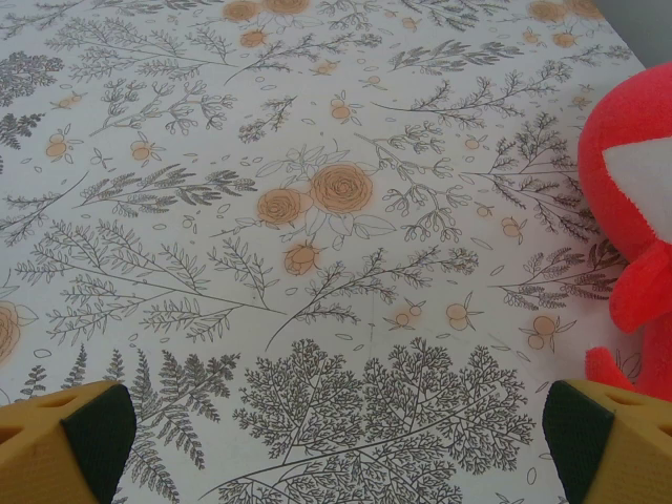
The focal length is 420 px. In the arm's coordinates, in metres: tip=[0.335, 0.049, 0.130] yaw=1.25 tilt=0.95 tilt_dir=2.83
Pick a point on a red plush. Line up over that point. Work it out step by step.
Red plush: at (626, 137)
Where the gripper would land: (343, 439)
Offset right in the picture ~ 0.137 m
Offset up in the picture ~ 0.124 m
Picture right, in the arm's axes = (cos(yaw), sin(yaw)) = (cos(1.25), sin(1.25)) = (0.315, 0.949)
Picture up, in the arm's axes = (-sin(yaw), cos(yaw)) = (-0.949, 0.315)
Move = offset right * picture right + offset up * picture up = 0.137 * (0.315, 0.949) + 0.124 * (-0.949, 0.315) = (-0.075, 0.169) m
Goal = tip + move = (0.335, 0.049) + (-0.075, 0.169) = (0.260, 0.218) m
Length of the move = sqrt((-0.075)**2 + 0.169**2) = 0.185 m
Lined up to begin with (within 0.02 m)? 0.185 >= 0.02, so no
